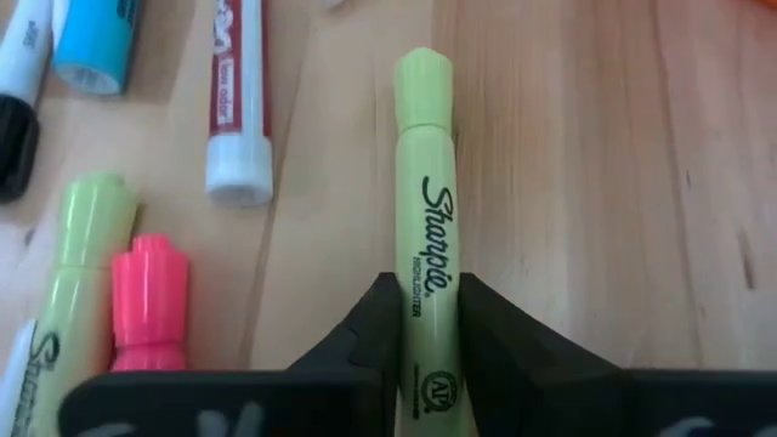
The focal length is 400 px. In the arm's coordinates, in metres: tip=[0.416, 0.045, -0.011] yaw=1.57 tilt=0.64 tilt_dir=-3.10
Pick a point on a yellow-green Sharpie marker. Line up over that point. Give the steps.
Yellow-green Sharpie marker: pixel (425, 208)
Spot straight below the gripper: (427, 287)
Error right in the picture ≈ -0.001 m
Error up in the picture ≈ 0.017 m
Picture right, in the arm's axes = (cos(yaw), sin(yaw)) = (cos(1.57), sin(1.57)) = (0.001, 1.000)
Picture up, in the arm's axes = (-sin(yaw), cos(yaw)) = (-1.000, 0.001)
Move = error right * picture right + error up * picture up = -0.001 * (0.001, 1.000) + 0.017 * (-1.000, 0.001) = (-0.017, -0.001) m
Target = tip + move = (0.416, 0.045) + (-0.017, -0.001) = (0.399, 0.044) m
Distance to move = sqrt((-0.017)^2 + (-0.001)^2) = 0.017 m
Lined up before moving (within 0.02 m)? 0.017 < 0.02, so yes
